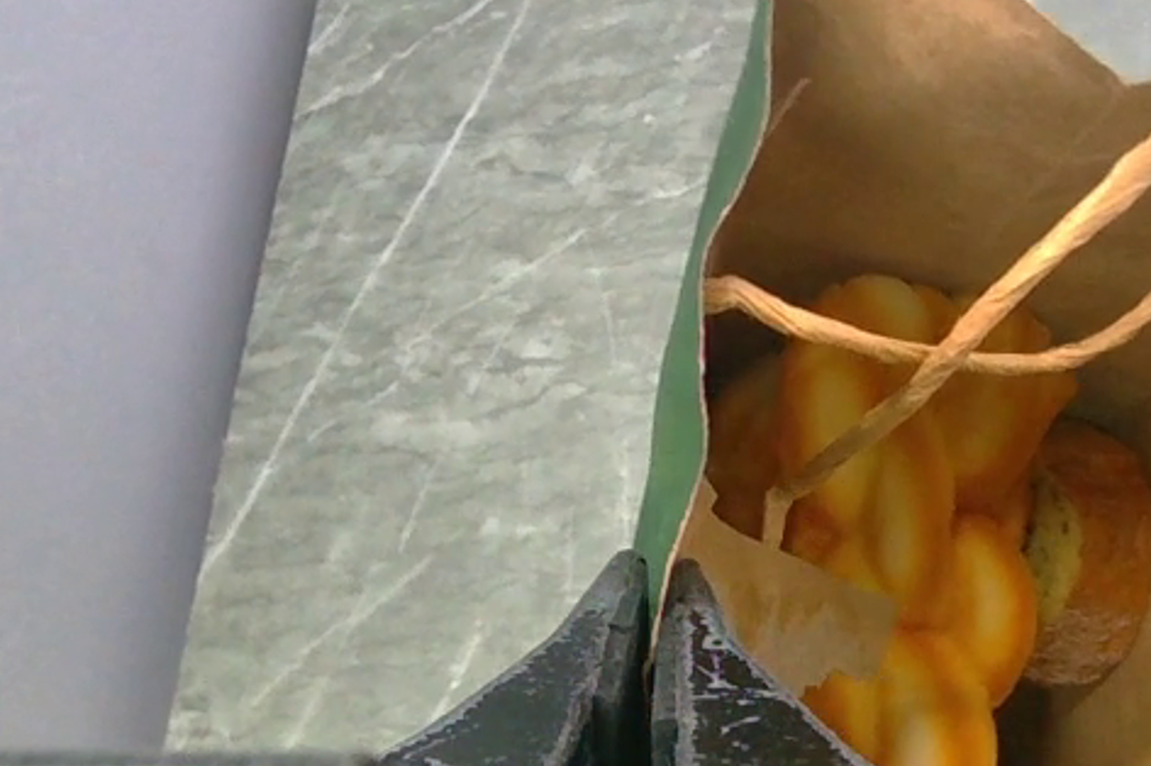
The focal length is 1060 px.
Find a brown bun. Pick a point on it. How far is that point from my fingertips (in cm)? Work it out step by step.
Where the fingertips would meet: pixel (658, 572), depth: about 14.9 cm
Brown bun: pixel (1096, 501), depth: about 23.9 cm
Forward = object depth - fingertip depth = 23.9 - 14.9 = 9.0 cm
Right of the fingertips: about 9.6 cm
Down from the fingertips: about -0.5 cm
Distance = sqrt(forward^2 + right^2 + down^2) = sqrt(9.0^2 + 9.6^2 + (-0.5)^2) = 13.2 cm
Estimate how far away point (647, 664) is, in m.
0.108
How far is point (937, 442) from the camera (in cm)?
21.9
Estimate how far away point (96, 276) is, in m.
0.430
